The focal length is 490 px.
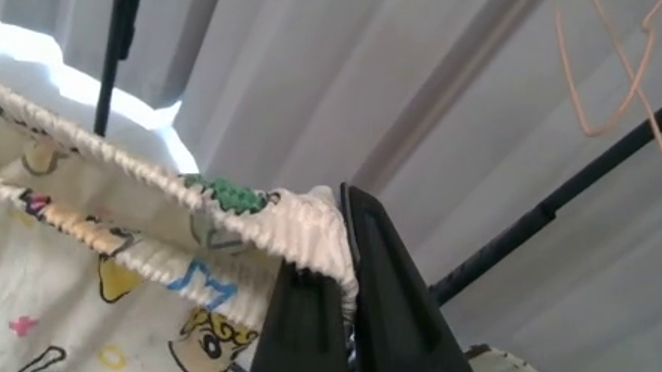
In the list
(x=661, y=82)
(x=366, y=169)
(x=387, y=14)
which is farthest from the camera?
(x=366, y=169)

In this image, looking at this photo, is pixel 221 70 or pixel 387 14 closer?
pixel 387 14

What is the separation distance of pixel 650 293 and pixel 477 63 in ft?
1.794

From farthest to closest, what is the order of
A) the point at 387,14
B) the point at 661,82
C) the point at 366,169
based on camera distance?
the point at 366,169 → the point at 387,14 → the point at 661,82

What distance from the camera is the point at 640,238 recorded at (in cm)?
91.1

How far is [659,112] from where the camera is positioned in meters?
0.529

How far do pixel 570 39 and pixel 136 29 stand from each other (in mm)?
1015

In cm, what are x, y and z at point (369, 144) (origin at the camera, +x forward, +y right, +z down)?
(109.6, 8.4, -9.3)

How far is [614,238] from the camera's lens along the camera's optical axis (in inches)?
36.73

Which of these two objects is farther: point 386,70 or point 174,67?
point 174,67

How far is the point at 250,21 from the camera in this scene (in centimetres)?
110.3

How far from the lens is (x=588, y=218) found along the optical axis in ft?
3.084

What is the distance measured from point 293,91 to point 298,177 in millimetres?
218

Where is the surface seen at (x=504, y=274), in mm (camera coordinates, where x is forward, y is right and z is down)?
(1062, 374, 192)

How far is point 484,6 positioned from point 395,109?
25.6 cm

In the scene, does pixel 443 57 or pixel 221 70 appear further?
pixel 221 70

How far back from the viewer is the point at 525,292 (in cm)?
106.2

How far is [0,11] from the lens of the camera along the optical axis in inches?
52.81

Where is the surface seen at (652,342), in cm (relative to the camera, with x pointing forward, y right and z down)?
(97.6, 63.6, 31.3)

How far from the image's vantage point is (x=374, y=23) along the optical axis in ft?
3.200

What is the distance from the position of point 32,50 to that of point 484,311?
1416mm

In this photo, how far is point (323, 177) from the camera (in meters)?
1.179

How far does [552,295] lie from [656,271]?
19.3cm
